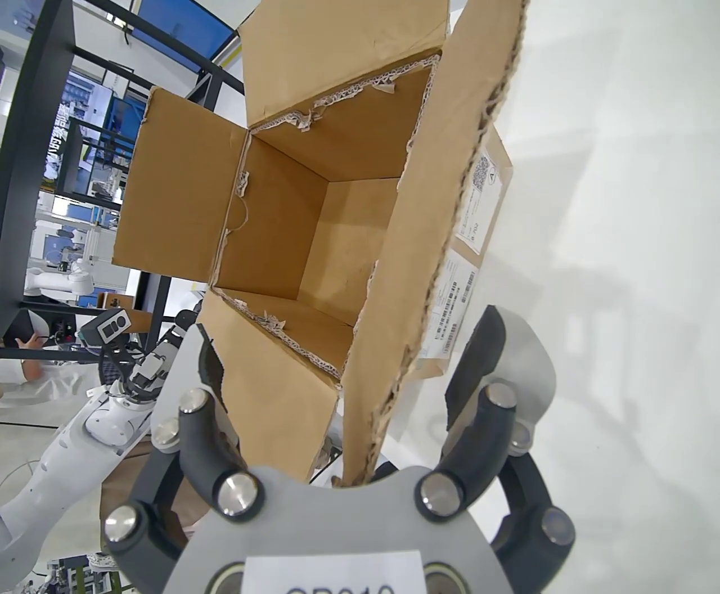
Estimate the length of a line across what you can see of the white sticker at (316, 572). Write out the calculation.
True size ≈ 3.4 cm
Endpoints: (244, 572), (423, 572)
Apparent size = 423 - 244 = 179 px
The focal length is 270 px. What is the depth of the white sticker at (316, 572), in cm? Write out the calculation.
Distance from the camera = focal length × true size / apparent size = 270 × 3.4 / 179 = 5.1 cm
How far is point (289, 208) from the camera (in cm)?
45.4
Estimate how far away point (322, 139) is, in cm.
33.9
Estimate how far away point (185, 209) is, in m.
0.357
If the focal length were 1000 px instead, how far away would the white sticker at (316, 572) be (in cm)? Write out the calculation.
Distance from the camera = focal length × true size / apparent size = 1000 × 3.4 / 179 = 19.0 cm
